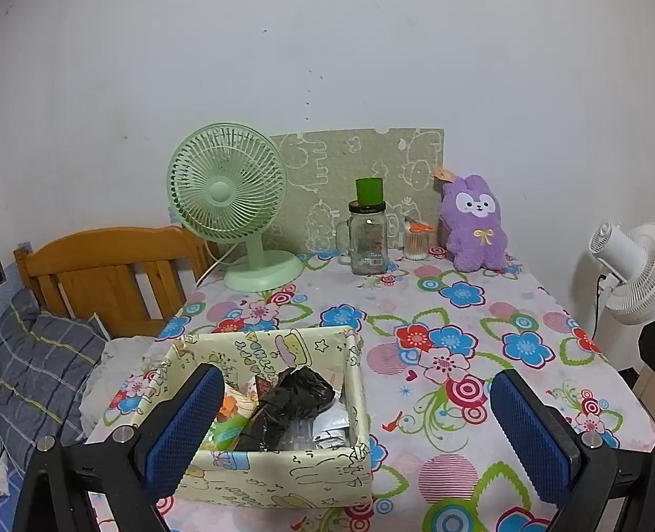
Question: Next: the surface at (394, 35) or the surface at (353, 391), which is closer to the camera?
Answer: the surface at (353, 391)

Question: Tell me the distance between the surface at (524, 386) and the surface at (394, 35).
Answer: 71.2 cm

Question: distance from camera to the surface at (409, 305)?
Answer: 51.3 cm

